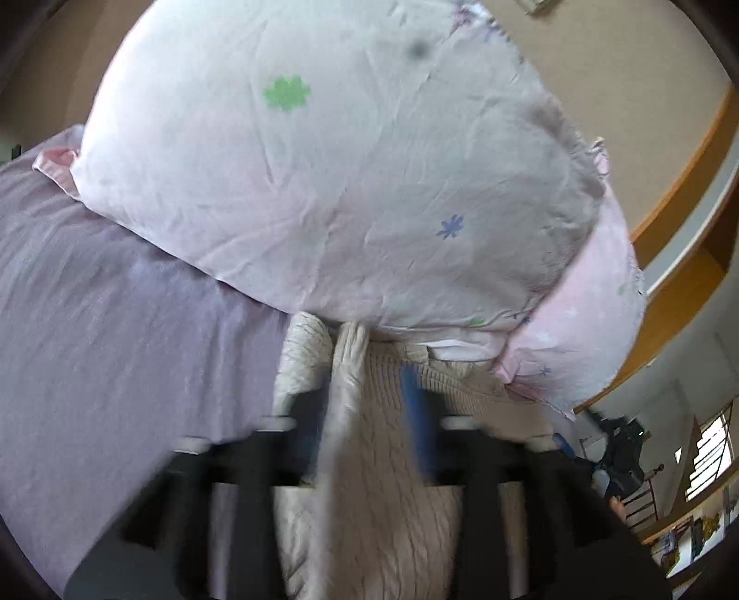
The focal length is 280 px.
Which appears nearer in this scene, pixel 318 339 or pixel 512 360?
pixel 318 339

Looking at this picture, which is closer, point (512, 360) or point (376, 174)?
point (376, 174)

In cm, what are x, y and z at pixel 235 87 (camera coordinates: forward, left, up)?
(11.2, 7.3, 12.1)

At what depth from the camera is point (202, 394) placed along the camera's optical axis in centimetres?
14.1

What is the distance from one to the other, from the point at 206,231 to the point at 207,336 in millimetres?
68

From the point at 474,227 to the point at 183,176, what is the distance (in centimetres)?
20.0

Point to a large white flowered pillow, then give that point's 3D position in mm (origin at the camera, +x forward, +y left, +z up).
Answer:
[324,176], at (148, 24, 73)

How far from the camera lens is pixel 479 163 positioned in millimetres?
167

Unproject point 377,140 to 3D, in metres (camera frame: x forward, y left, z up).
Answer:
(0.145, -0.007, 0.095)

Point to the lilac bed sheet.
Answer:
(116, 346)

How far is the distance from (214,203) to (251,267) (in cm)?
5.0

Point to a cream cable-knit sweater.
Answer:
(379, 462)

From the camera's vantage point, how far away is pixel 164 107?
0.105 meters

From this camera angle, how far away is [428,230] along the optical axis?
0.185 m

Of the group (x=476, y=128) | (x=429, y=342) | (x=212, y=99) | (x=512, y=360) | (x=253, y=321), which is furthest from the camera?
(x=512, y=360)

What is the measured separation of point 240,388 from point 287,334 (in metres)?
0.062

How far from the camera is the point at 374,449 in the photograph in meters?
0.191

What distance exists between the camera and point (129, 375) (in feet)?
0.375

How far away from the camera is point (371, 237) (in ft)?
0.583

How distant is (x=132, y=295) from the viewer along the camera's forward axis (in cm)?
14.1
